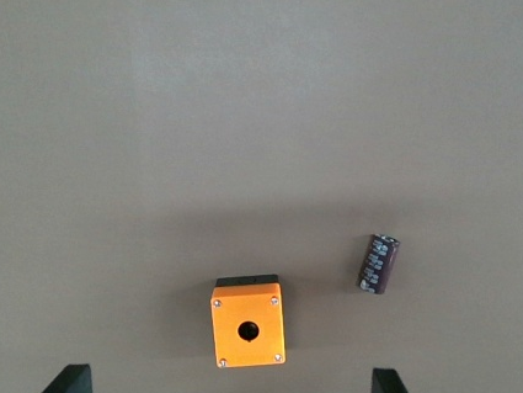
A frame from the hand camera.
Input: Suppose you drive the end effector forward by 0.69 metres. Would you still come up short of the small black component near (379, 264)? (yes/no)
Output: No
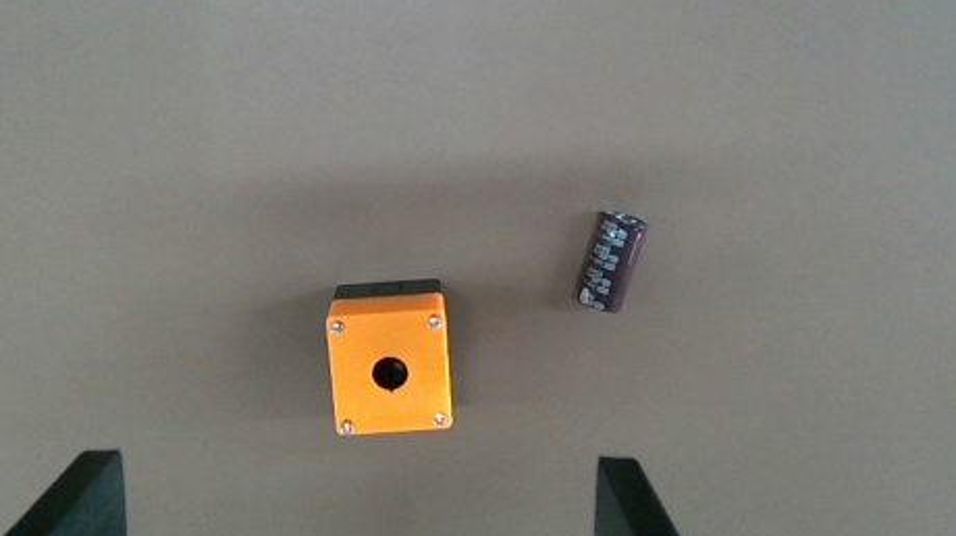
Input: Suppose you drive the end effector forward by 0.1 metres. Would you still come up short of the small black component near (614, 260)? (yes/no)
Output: Yes
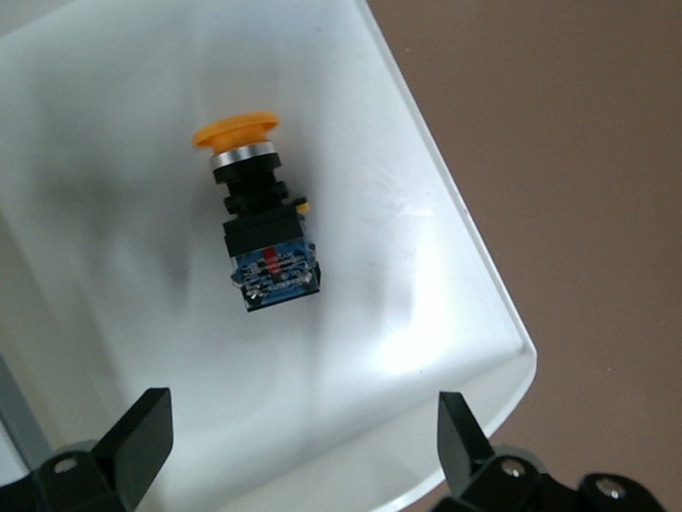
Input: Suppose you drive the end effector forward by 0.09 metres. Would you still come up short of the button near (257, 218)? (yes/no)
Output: No
